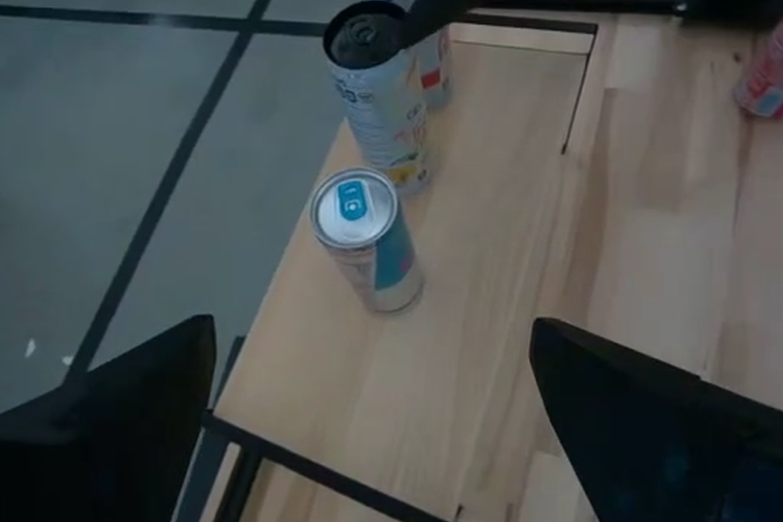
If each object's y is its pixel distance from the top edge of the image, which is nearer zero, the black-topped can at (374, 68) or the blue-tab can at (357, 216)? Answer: the black-topped can
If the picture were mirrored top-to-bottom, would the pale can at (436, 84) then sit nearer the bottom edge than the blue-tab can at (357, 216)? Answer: yes
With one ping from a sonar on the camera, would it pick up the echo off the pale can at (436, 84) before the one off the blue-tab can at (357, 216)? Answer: no
